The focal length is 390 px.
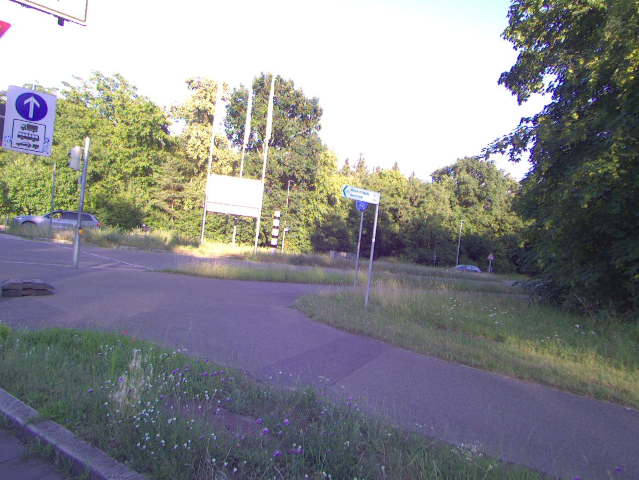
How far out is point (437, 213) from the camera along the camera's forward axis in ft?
208

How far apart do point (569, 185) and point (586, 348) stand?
3.25 metres

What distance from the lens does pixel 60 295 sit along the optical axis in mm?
7044

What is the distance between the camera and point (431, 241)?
69663 millimetres

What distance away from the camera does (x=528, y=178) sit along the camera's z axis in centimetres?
928

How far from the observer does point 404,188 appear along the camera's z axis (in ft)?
223

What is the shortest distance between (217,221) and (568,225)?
39023 mm

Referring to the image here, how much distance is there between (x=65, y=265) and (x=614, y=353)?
1347 centimetres

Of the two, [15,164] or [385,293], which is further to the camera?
[15,164]

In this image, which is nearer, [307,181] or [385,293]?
[385,293]

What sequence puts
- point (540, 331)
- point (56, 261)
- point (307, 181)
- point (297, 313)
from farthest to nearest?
point (307, 181) → point (56, 261) → point (540, 331) → point (297, 313)

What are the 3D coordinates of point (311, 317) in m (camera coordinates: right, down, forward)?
(-0.16, 1.42, 7.46)

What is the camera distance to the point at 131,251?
1884cm

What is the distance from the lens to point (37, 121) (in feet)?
19.0

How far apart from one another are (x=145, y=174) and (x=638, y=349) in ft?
164

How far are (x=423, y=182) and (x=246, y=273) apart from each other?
2376 inches

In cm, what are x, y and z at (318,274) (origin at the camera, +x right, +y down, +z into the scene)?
(-3, 129, 1532)

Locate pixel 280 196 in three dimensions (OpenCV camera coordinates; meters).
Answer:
(-4.68, -5.02, 47.57)

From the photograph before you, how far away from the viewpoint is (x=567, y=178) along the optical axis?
8671 mm

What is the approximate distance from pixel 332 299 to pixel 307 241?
39.7 metres

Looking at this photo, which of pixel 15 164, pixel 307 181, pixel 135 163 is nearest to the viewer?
pixel 15 164

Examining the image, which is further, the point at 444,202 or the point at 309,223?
the point at 444,202

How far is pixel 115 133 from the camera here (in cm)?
5146
